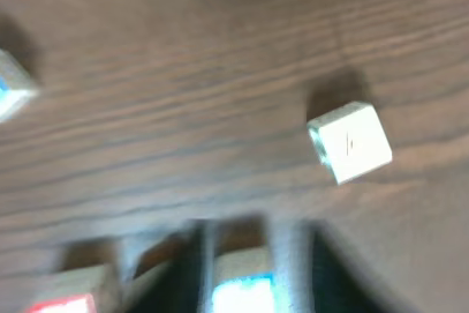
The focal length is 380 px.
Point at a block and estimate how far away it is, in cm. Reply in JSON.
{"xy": [81, 290], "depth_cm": 18.7}
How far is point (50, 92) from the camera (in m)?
0.202
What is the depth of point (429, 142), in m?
0.219
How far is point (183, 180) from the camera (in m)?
0.210
